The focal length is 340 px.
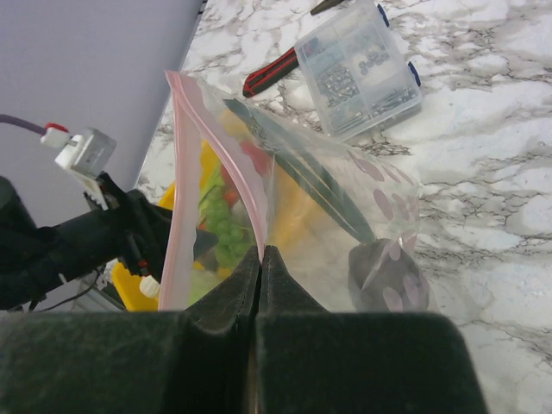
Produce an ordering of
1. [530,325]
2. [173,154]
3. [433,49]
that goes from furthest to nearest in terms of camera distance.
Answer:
1. [173,154]
2. [433,49]
3. [530,325]

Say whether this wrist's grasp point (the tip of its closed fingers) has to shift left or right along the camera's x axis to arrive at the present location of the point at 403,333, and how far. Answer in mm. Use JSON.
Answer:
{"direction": "right", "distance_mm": 18}

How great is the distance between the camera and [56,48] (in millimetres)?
610

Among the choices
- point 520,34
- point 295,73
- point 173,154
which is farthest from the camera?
point 173,154

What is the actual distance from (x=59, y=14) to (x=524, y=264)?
0.816 meters

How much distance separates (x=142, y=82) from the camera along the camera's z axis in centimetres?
75.6

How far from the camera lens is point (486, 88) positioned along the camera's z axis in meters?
0.427

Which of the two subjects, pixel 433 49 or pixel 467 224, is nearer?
pixel 467 224

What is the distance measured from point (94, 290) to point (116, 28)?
55.8 cm

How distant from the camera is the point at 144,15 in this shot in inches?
28.53

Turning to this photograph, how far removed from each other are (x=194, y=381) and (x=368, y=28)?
0.569 meters

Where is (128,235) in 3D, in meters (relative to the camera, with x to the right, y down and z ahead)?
(-0.149, 0.026, 0.336)

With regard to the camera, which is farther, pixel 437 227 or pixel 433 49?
pixel 433 49

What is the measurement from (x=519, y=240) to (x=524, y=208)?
0.121 ft

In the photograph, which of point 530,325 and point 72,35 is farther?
point 72,35

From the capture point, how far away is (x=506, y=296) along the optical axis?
1.201 ft

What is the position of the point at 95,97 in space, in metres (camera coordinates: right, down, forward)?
(-0.373, -0.228, 0.683)

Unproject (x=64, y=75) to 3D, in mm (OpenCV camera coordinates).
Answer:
(-403, -251, 629)

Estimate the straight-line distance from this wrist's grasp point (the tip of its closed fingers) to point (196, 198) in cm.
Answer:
4.6

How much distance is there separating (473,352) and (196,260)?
34.9 cm

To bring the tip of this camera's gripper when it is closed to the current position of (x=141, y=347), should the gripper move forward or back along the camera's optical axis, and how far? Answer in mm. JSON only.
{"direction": "back", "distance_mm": 117}

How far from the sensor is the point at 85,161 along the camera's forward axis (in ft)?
0.986

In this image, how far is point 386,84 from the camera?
0.476 m

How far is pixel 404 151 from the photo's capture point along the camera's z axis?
18.19 inches

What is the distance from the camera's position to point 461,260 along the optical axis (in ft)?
1.300

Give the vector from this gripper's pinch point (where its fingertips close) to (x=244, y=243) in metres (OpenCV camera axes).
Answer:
(-0.012, -0.001, 0.030)

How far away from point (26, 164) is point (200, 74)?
0.377 m
